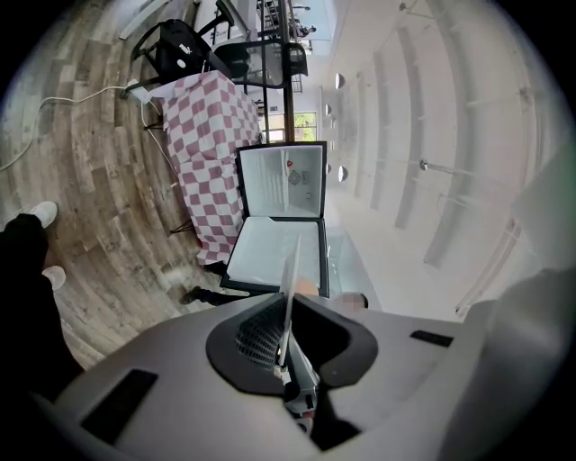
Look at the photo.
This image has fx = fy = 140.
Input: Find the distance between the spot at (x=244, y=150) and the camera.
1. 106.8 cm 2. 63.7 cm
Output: 2.
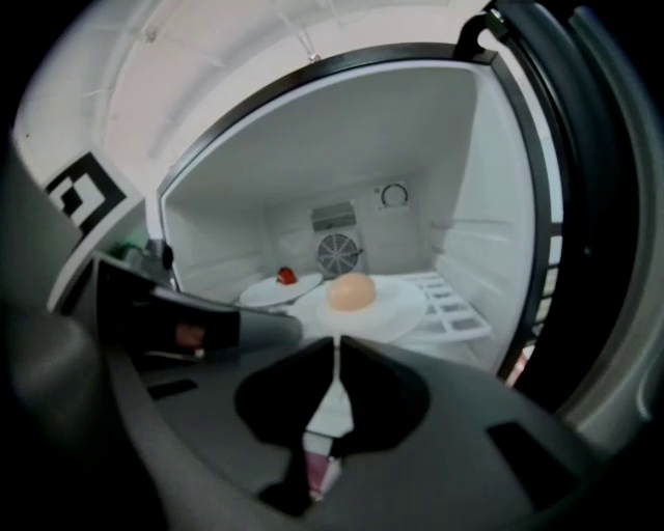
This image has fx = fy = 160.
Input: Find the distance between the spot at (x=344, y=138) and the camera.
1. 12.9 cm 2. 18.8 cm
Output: 1.
